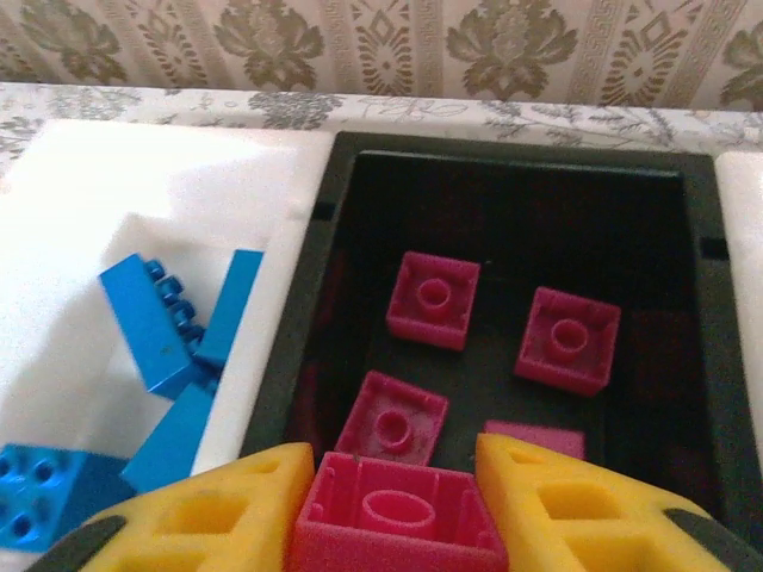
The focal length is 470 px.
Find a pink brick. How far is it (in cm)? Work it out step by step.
Pixel: (568, 344)
Opposite edges: (558, 388), (582, 298)
Size in the image = √((582 − 558)² + (388 − 298)²) = 93 px
True size ≈ 3.5 cm
Distance = focal length × true size ÷ size in the image = 470 × 3.5 ÷ 93 = 17.7 cm
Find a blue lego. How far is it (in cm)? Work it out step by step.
Pixel: (162, 336)
Opposite edges: (125, 338), (193, 309)
Size in the image = √((193 − 125)² + (338 − 309)²) = 74 px
True size ≈ 3.0 cm
Distance = focal length × true size ÷ size in the image = 470 × 3.0 ÷ 74 = 19.1 cm
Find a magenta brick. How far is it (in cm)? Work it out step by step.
Pixel: (433, 297)
Opposite edges: (423, 342), (440, 258)
Size in the image = √((440 − 423)² + (342 − 258)²) = 86 px
True size ≈ 3.5 cm
Distance = focal length × true size ÷ size in the image = 470 × 3.5 ÷ 86 = 19.1 cm
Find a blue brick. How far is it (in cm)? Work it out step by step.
Pixel: (216, 346)
Opposite edges: (208, 363), (251, 252)
Size in the image = √((251 − 208)² + (363 − 252)²) = 119 px
True size ≈ 4.9 cm
Distance = focal length × true size ÷ size in the image = 470 × 4.9 ÷ 119 = 19.4 cm
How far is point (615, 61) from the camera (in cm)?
25.0
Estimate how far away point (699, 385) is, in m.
0.114
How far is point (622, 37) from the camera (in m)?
0.238
